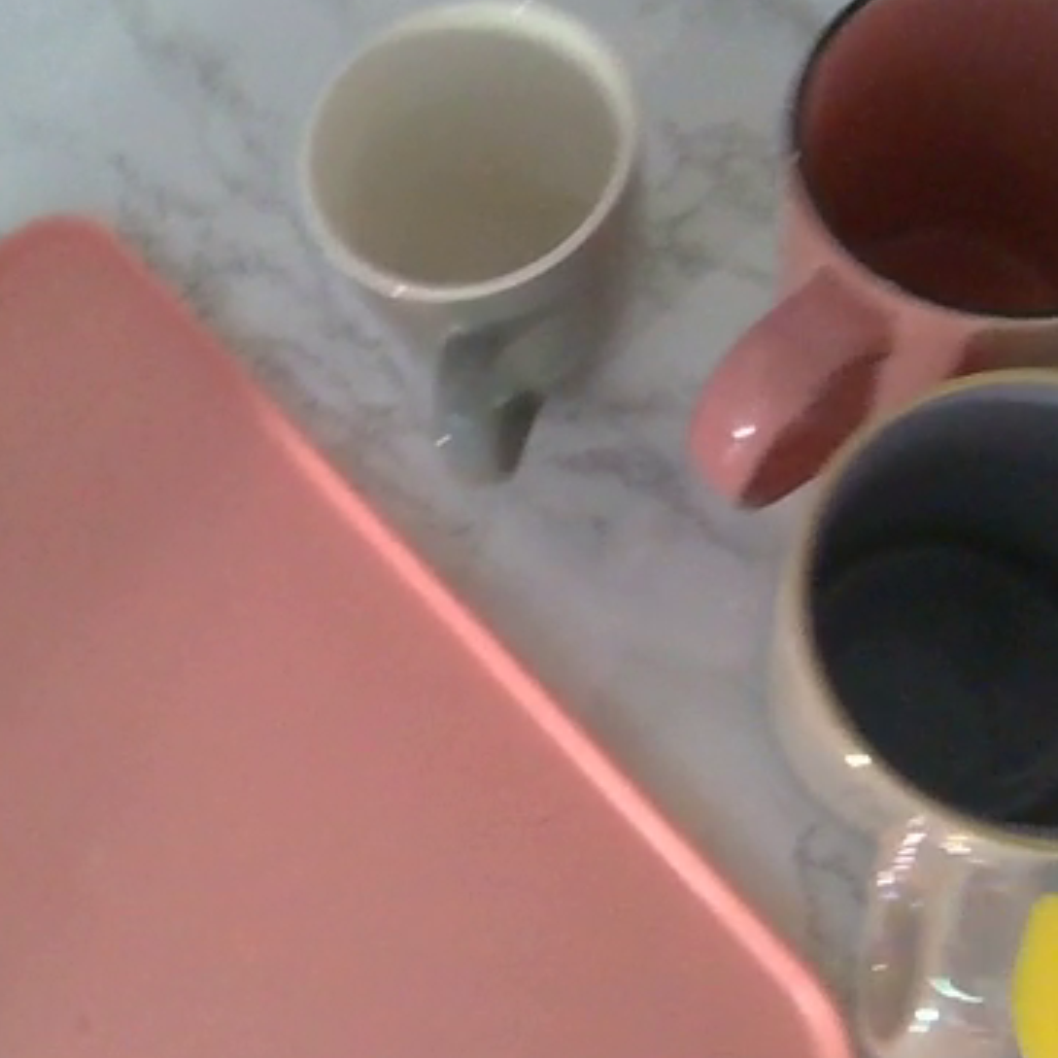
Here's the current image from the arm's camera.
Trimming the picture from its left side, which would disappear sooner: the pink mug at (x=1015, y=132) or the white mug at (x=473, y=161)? The white mug
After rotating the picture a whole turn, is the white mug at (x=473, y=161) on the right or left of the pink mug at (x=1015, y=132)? Left
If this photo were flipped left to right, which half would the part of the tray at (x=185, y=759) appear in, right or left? Right
